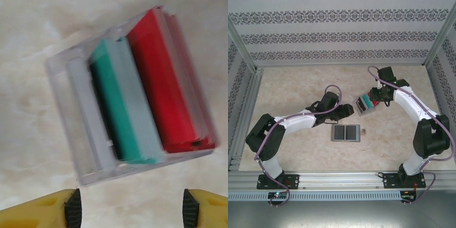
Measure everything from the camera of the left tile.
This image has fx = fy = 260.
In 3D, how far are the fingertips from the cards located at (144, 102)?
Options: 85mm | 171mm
85mm
